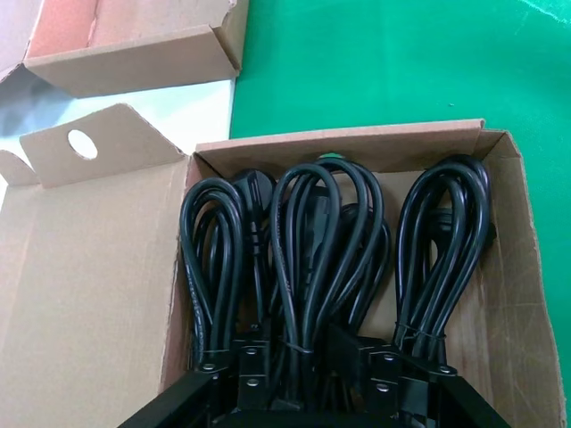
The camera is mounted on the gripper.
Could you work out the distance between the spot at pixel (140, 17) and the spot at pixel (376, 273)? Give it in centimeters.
29.9

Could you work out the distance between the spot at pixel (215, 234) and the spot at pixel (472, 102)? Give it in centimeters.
19.0

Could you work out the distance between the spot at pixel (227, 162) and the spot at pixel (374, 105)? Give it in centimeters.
11.2

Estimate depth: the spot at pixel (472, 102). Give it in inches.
9.2

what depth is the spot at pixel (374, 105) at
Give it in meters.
0.249

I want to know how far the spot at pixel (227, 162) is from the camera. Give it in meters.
0.235

